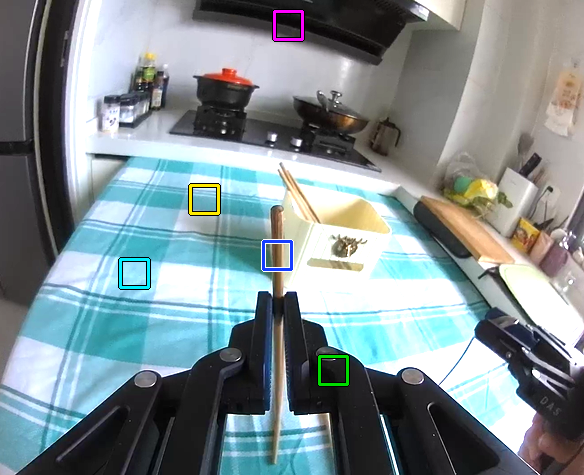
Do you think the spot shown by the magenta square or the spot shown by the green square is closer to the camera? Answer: The spot shown by the green square
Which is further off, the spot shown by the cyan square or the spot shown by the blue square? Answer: The spot shown by the cyan square
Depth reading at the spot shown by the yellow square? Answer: ~59 centimeters
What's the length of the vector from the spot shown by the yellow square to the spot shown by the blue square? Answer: ~49 centimeters
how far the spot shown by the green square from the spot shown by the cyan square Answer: ~37 centimeters
